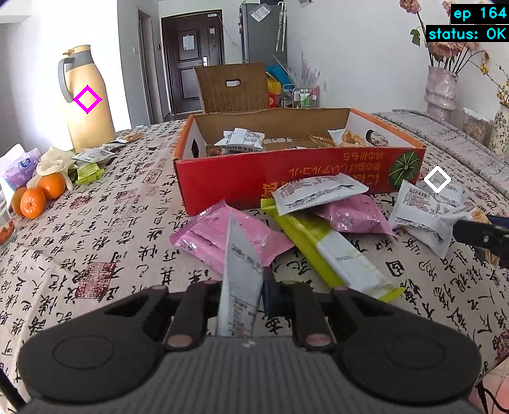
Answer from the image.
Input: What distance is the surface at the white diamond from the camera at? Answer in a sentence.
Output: I'd say 28.1 centimeters.
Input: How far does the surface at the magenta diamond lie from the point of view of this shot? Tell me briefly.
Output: Looks like 46.1 centimeters.
